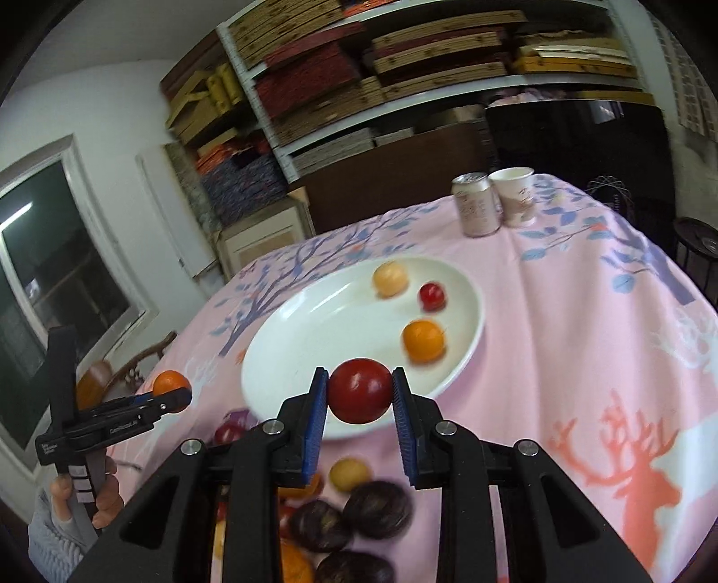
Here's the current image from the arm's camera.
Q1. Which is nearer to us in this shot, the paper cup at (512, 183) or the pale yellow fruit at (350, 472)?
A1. The pale yellow fruit.

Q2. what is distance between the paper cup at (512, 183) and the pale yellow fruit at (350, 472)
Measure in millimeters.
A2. About 400 millimetres.

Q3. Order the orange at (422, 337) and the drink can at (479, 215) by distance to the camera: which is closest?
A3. The orange.

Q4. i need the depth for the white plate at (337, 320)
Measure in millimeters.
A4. About 339 millimetres.

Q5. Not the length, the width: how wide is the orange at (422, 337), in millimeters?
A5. About 33 millimetres.

